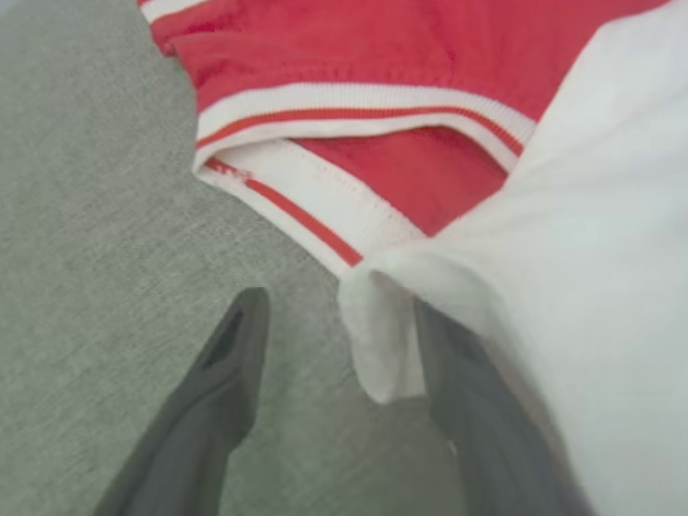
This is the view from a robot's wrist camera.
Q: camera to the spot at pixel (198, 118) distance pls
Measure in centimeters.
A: 14.6 cm
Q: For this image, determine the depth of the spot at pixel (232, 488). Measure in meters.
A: 0.112 m
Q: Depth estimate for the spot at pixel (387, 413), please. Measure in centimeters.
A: 10.8 cm
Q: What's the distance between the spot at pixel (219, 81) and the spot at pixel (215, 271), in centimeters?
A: 5.8 cm
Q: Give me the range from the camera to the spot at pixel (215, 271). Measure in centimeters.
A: 13.6 cm
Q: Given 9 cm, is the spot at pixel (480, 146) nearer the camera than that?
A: no
